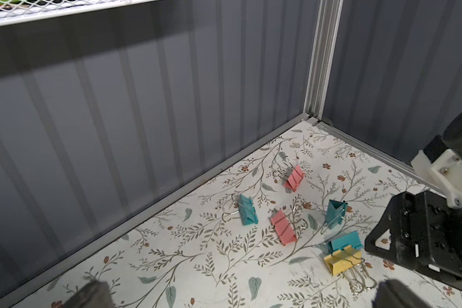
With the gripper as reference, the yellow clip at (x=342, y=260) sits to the right.
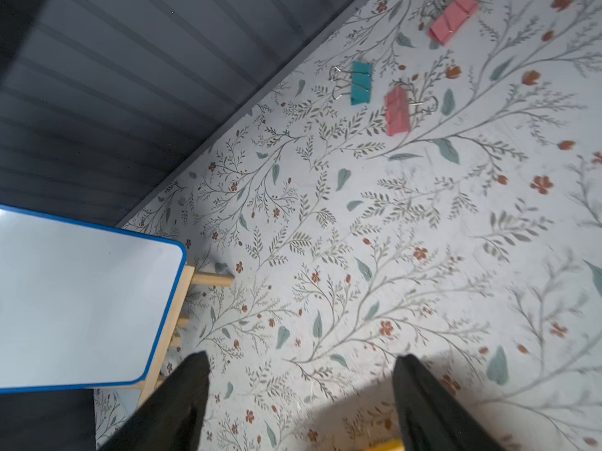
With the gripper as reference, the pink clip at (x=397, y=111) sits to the right.
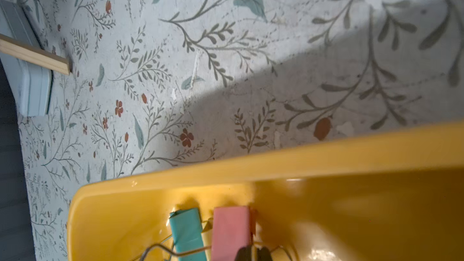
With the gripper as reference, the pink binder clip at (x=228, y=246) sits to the left.
